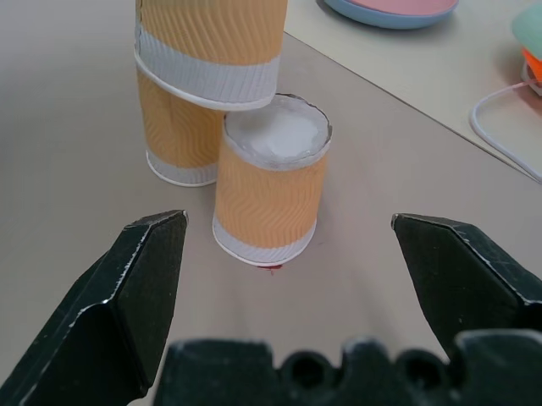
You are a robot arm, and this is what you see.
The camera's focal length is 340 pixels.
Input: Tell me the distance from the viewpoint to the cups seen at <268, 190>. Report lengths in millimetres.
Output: 174 millimetres
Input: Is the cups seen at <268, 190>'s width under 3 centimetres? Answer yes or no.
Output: no
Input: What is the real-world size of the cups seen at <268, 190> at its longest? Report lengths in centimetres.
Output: 10.6 centimetres
